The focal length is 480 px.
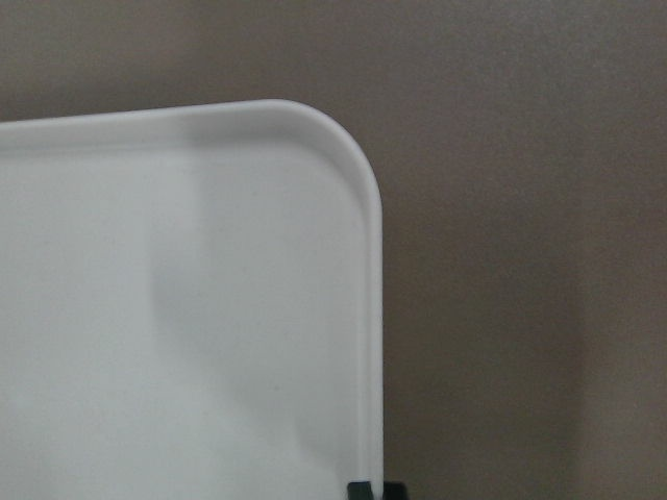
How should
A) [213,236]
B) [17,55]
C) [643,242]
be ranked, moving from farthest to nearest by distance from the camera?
[17,55] > [213,236] > [643,242]

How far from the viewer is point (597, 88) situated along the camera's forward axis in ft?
0.550

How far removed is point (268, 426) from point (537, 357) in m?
0.107

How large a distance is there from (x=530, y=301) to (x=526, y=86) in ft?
0.257

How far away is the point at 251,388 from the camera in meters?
0.192

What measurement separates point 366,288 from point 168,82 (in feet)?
0.402

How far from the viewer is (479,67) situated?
0.578 ft

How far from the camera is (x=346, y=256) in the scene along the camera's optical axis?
186 millimetres

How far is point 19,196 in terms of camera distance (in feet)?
0.695

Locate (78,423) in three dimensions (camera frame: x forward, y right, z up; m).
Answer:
(0.206, -0.110, -0.075)

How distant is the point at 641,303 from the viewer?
0.170 meters

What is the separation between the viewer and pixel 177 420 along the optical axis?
0.198 meters

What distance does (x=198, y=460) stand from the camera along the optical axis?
0.196m

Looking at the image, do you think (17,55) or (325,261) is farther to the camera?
(17,55)

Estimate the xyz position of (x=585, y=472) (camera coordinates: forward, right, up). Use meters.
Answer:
(0.180, 0.094, -0.084)

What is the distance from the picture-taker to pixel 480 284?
18.3cm

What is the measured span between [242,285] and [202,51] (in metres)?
0.100

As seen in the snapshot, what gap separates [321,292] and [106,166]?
0.106 m

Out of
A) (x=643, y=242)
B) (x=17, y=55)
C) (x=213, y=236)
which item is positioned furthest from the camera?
(x=17, y=55)

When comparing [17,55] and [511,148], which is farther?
[17,55]

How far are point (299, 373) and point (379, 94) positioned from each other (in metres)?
0.113

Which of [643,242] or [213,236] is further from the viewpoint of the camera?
[213,236]

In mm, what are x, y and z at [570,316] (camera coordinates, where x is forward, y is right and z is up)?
(176, 86, -25)
